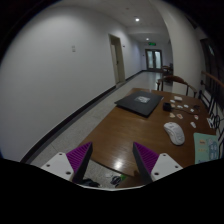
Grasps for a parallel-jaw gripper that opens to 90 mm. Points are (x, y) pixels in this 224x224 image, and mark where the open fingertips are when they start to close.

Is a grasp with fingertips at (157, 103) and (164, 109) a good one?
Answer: No

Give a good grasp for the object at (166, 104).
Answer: [[160, 106], [173, 109]]

